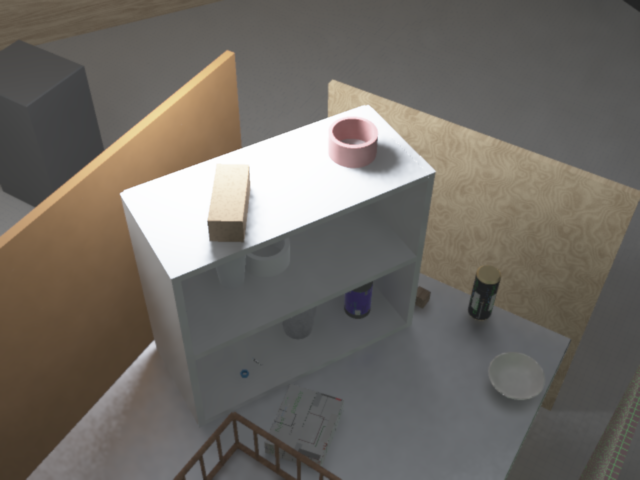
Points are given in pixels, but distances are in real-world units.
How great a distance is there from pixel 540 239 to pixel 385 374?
591 mm

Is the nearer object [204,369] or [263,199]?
[263,199]

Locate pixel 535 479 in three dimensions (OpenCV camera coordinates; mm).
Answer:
(609, 677, 2258)

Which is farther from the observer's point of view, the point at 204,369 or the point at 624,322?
the point at 624,322

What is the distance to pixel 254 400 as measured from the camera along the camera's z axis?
1.634m

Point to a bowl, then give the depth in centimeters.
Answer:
(516,375), 168.0 centimeters

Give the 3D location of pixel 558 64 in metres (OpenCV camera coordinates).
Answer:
(1.092, -0.804, 3.661)

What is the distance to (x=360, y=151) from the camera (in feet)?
4.652

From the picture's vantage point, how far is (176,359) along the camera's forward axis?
1.525m

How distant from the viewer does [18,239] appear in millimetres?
1380

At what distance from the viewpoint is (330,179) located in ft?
4.670

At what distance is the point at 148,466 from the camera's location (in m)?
1.532

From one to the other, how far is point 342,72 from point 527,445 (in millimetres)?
1921

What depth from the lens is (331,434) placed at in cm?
154.5

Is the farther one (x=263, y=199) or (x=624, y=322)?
(x=624, y=322)

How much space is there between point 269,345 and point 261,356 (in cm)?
3.3

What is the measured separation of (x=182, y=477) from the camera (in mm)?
1390

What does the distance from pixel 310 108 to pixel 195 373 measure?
6.955 ft
